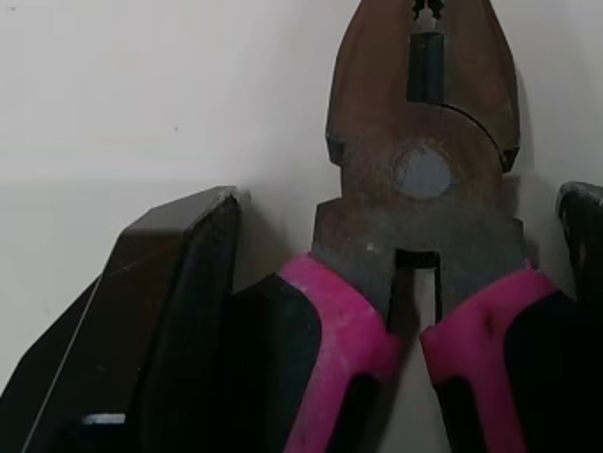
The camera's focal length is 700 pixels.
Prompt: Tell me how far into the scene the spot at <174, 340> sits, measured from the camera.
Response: I'd estimate 6.9 centimeters.

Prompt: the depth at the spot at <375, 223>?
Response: About 8.7 centimeters from the camera.

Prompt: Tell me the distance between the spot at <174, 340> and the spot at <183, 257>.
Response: The distance is about 0.9 centimeters.

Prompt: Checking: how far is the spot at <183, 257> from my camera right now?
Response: Maybe 7.3 centimeters.

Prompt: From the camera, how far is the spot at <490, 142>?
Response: About 9.2 centimeters from the camera.

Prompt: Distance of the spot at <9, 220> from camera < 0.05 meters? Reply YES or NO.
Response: NO

